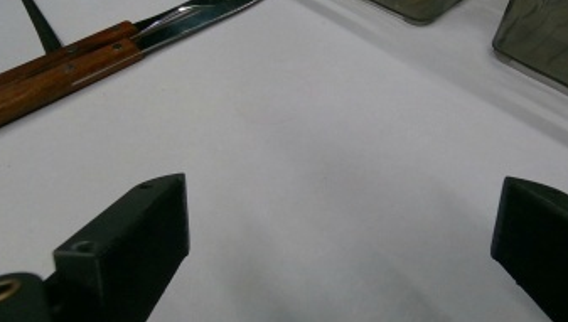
**Question:** How far into the scene is the spot at (457, 85), counting from the camera in centimetres?
**Answer:** 18

**Question:** How far into the scene is the spot at (514, 22), counting from the camera in centimetres?
**Answer:** 17

**Question:** How far into the scene is the spot at (245, 282), counting from the camera in centimetres?
**Answer:** 13

**Question:** How far into the scene is the spot at (396, 103), counting from the camera in centimetres?
**Answer:** 18

**Question:** How far into the scene is the spot at (487, 5), counting from the camera in centimetres?
**Answer:** 22

